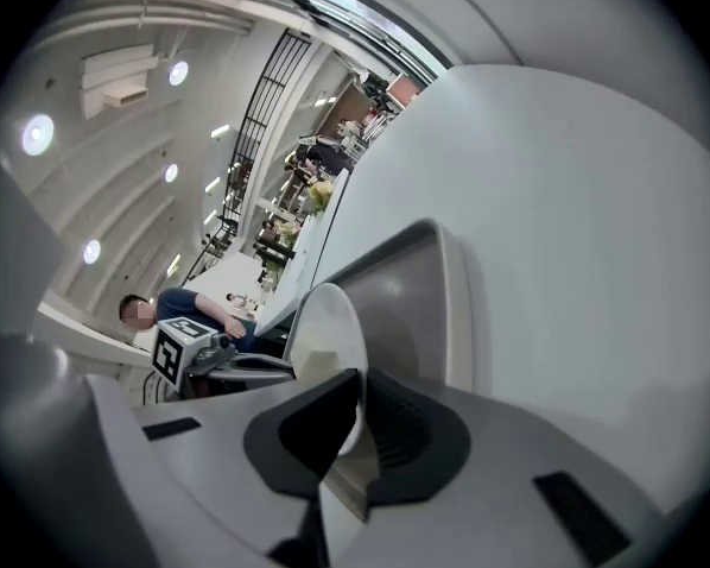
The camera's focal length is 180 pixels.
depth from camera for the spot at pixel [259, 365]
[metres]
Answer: 0.225m.
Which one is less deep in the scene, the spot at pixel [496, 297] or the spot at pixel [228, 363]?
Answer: The spot at pixel [496, 297].
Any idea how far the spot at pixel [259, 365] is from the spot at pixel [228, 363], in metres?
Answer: 0.042m.
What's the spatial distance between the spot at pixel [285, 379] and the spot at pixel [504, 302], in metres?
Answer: 0.224m.
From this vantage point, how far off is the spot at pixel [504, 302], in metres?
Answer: 0.100m.
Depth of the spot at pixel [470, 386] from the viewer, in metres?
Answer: 0.093m.
